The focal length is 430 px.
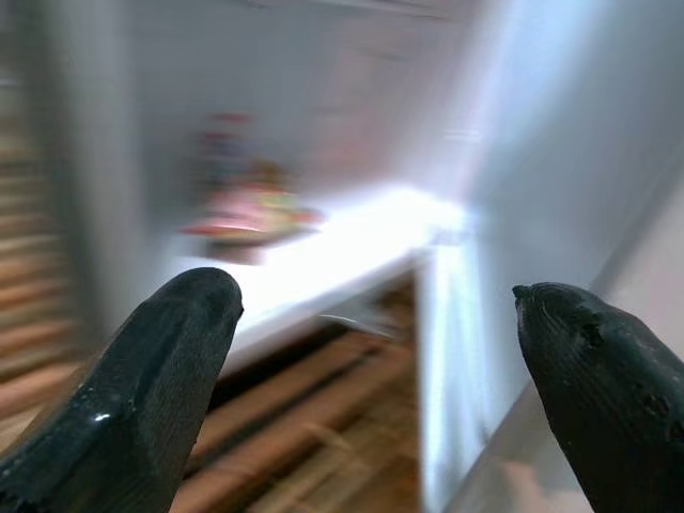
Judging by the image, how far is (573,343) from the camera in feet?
0.254

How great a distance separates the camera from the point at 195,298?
0.266ft

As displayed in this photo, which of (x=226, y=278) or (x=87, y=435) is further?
(x=226, y=278)

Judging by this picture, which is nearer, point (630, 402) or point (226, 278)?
point (630, 402)

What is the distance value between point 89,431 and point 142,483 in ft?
0.043

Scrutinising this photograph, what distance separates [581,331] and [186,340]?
0.068 m

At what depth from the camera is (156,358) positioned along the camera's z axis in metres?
0.065

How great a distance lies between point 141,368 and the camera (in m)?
0.062

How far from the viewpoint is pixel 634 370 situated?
6.5cm

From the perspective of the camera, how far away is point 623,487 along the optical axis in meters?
0.069

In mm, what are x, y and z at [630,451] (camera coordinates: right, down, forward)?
(45, 31, 66)

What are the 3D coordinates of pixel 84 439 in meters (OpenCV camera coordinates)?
(-0.032, 0.023, 0.054)

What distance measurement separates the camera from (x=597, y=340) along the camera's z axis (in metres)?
0.071

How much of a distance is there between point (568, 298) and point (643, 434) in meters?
0.026

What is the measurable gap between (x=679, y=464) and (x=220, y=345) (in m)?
0.079

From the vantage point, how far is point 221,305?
0.304 feet

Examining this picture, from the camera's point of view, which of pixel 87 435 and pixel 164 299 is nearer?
pixel 87 435

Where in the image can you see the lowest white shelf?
(310,257)
